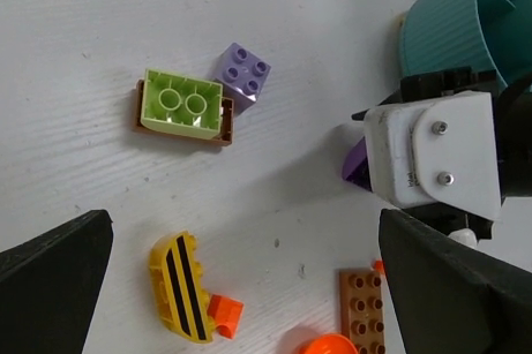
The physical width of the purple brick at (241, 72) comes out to 3 centimeters.
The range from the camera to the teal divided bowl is 34 centimeters.
